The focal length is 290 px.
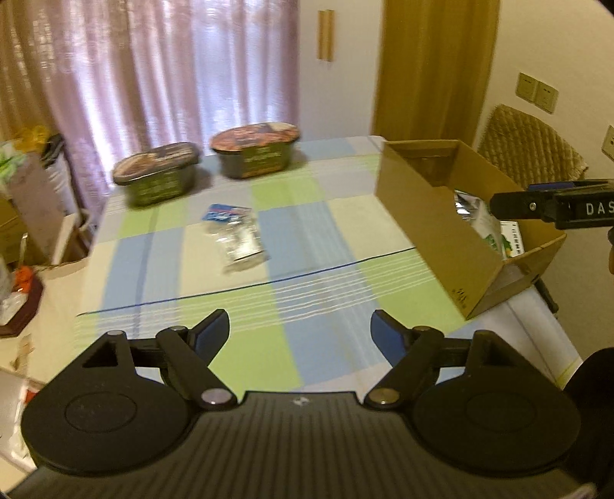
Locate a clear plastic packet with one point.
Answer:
(237, 240)

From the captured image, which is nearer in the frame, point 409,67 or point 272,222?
point 272,222

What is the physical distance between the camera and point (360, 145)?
78.2 centimetres

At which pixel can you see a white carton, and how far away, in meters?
(512, 238), 0.417 meters

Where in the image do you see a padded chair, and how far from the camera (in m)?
(530, 142), 0.658 m

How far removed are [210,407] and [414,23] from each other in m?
0.930

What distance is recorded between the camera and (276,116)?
1523 millimetres

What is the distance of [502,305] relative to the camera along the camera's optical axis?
0.387m

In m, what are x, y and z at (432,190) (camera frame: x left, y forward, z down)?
(-0.200, 0.400, -0.082)

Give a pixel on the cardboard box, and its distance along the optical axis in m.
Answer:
[430,215], 0.421 m

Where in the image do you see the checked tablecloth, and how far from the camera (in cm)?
(307,230), 52.0 cm

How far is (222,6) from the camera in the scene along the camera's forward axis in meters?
1.001

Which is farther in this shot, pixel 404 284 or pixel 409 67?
pixel 409 67

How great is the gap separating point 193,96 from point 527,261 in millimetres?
1564

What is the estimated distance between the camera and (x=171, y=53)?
1.088 metres

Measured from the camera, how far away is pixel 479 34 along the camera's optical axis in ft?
2.095

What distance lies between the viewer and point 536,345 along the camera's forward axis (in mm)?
325

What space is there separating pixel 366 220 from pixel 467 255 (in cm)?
22.9

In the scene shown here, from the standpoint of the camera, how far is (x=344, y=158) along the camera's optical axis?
71.9 cm

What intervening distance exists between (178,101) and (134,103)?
0.794ft

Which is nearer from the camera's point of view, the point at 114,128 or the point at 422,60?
the point at 422,60

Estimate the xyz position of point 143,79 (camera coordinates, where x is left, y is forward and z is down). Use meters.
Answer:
(0.797, 1.107, -0.834)

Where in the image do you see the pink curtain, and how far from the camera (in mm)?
(154, 69), 1108 mm
